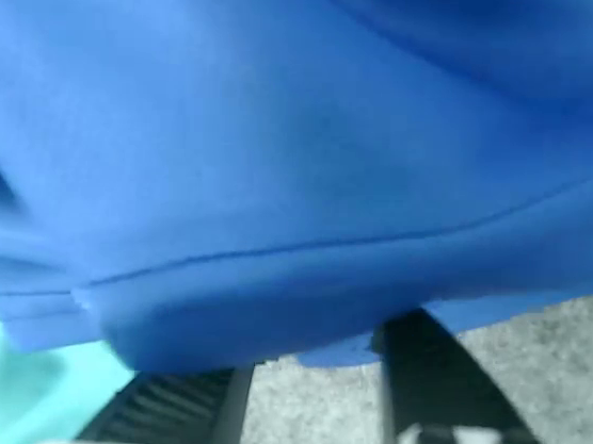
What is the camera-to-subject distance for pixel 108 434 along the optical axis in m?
0.083

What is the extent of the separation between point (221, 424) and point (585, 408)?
109 mm

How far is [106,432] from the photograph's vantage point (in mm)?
83

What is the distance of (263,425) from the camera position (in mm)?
146

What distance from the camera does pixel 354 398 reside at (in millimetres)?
141

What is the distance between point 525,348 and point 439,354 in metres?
0.047

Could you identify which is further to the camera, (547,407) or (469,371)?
(547,407)

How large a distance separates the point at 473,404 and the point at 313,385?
6.3 centimetres

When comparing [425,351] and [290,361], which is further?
[290,361]

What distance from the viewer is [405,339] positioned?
10.7cm

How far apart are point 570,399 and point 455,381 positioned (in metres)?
0.068

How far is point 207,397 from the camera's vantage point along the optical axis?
91 millimetres

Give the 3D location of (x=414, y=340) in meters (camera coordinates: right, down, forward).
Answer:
(0.026, 0.026, 0.106)

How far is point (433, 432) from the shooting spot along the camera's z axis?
77mm

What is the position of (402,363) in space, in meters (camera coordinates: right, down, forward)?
(0.022, 0.029, 0.098)

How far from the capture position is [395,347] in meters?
0.103

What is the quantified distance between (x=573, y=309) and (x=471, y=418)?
0.214ft

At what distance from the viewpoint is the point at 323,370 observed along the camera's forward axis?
140 millimetres

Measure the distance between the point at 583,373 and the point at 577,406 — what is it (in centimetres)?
1.1

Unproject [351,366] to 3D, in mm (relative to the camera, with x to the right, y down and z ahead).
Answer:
(16, 42, 138)
